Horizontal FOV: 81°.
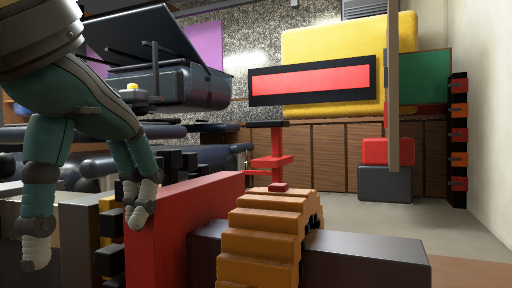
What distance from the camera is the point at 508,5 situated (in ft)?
8.597

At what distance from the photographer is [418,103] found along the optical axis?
176.08 inches

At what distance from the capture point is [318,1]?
19.334 ft

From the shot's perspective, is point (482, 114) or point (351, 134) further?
point (351, 134)

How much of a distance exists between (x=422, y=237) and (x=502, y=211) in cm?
73.0

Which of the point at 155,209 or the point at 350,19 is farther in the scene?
the point at 350,19

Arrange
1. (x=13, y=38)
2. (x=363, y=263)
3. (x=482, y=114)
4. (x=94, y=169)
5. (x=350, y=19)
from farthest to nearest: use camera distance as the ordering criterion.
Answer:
(x=350, y=19) > (x=482, y=114) > (x=94, y=169) > (x=363, y=263) > (x=13, y=38)

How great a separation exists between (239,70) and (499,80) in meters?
4.738

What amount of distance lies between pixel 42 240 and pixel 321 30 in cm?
539.2

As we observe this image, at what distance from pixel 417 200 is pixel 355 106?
170.9cm

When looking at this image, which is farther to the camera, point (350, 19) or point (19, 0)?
point (350, 19)

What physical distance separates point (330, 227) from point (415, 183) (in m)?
2.066

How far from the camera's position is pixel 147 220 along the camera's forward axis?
250mm

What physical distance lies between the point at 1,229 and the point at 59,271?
12.4 centimetres

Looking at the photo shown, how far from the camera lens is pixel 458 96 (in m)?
3.938

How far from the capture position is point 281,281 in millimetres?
210

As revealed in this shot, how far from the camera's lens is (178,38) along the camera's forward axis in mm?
4066

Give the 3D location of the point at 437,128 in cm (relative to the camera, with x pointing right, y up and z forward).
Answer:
(269.4, 23.0, 445.3)

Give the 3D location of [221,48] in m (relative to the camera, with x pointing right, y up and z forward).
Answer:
(-0.769, 2.128, 6.685)

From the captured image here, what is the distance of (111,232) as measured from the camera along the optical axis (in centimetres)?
26.7

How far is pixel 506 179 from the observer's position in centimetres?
269.2

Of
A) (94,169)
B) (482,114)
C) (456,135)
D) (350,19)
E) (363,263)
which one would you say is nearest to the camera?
(363,263)

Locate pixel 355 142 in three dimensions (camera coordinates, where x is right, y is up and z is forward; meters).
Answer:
(1.628, 0.025, 4.909)
